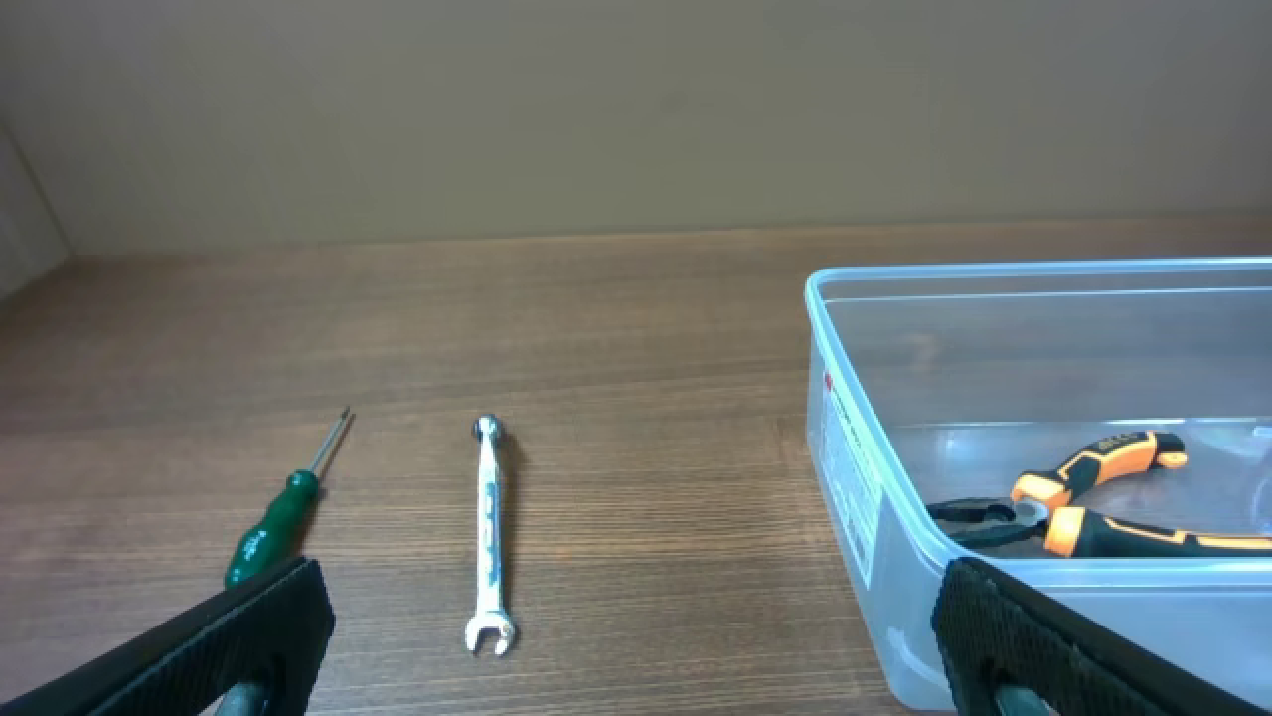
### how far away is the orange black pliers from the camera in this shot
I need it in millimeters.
~295 millimetres.

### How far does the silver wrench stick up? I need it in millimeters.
~22 millimetres.

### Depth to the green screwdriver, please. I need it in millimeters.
~302 millimetres.

